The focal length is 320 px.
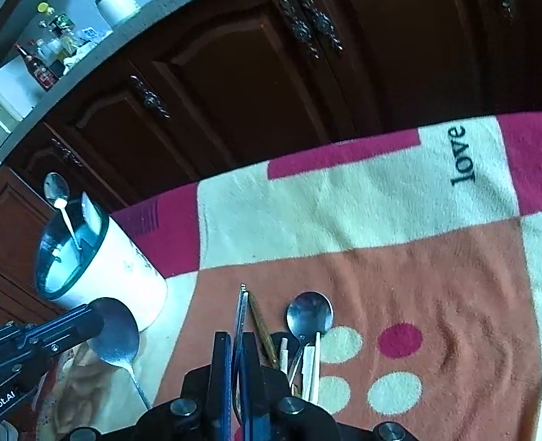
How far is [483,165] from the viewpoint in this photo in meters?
0.24

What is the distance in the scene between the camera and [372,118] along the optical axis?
691 mm

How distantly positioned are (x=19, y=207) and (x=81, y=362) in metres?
1.00

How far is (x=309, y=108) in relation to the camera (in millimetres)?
704

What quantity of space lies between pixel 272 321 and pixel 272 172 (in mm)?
151

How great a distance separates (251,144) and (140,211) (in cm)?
44.7

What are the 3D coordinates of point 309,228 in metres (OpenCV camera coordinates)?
(0.038, 0.008, 0.313)

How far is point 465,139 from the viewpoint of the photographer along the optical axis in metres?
0.25

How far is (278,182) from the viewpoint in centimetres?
33.1

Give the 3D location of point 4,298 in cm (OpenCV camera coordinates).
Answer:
(-97.0, 26.1, 85.8)

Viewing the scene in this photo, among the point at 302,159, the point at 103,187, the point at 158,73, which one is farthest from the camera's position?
the point at 103,187

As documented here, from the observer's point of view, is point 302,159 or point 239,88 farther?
point 239,88

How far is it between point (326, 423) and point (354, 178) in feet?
0.84

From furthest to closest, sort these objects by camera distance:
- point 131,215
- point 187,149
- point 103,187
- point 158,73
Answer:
point 103,187 > point 187,149 > point 158,73 > point 131,215

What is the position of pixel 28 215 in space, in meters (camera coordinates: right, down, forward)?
(-0.951, -0.049, 1.018)

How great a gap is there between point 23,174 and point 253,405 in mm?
1337

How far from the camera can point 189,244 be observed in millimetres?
375

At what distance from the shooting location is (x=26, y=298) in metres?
0.95

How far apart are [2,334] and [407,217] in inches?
13.30

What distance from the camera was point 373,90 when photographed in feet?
2.10

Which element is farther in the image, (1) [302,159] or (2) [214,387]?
(1) [302,159]

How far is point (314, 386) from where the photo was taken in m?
0.22

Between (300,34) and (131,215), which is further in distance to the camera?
(300,34)
